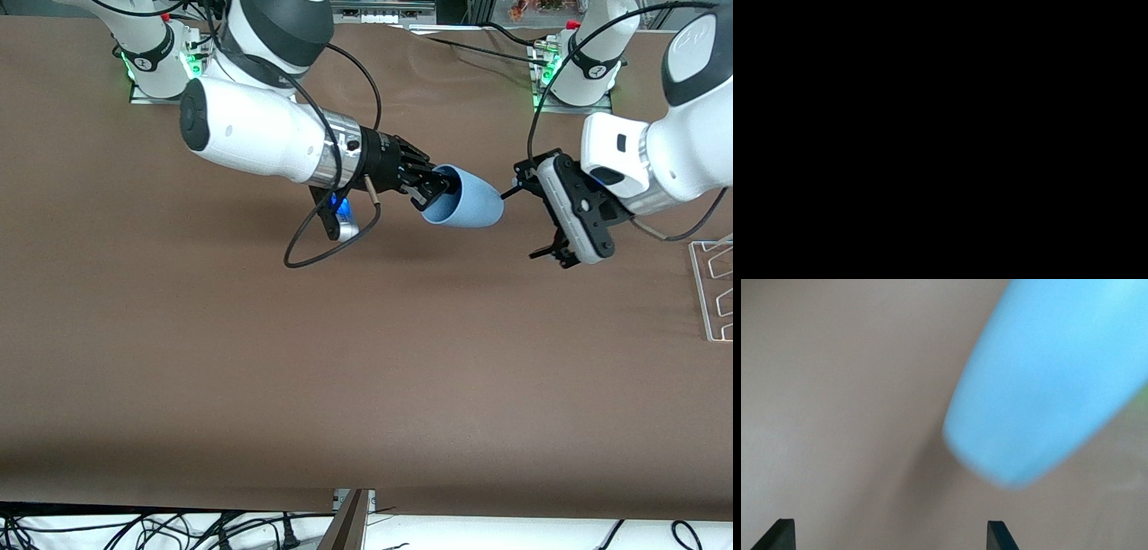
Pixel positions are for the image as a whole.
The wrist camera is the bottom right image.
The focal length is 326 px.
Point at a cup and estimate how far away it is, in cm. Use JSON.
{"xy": [1061, 350], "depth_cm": 18.3}
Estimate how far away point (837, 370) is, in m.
0.563
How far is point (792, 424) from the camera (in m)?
0.522
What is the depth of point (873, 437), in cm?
55.9
